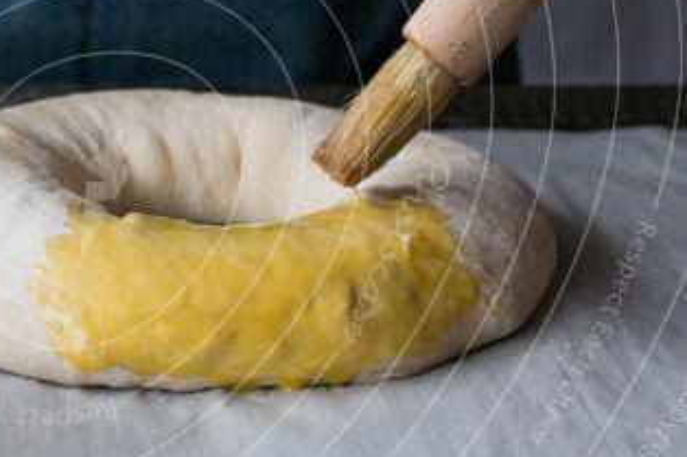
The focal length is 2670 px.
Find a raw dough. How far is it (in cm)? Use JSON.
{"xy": [191, 243], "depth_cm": 83.1}
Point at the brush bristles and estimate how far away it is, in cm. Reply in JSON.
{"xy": [386, 114], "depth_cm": 84.3}
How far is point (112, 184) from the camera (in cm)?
92.1
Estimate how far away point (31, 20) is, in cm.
107.3
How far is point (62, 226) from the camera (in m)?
0.84
